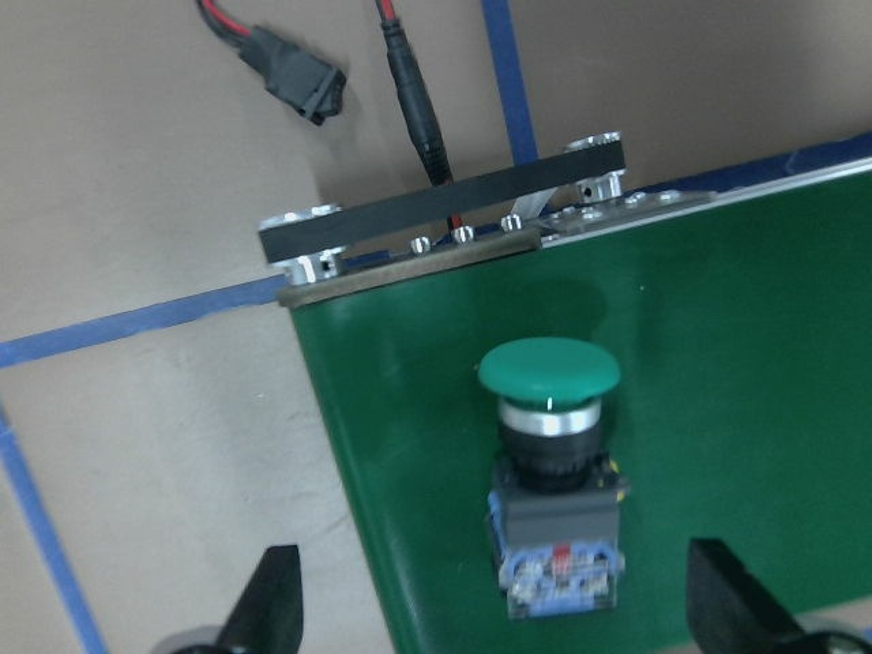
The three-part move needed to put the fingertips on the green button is 1.5 centimetres right, 4.3 centimetres up and 2.7 centimetres forward.
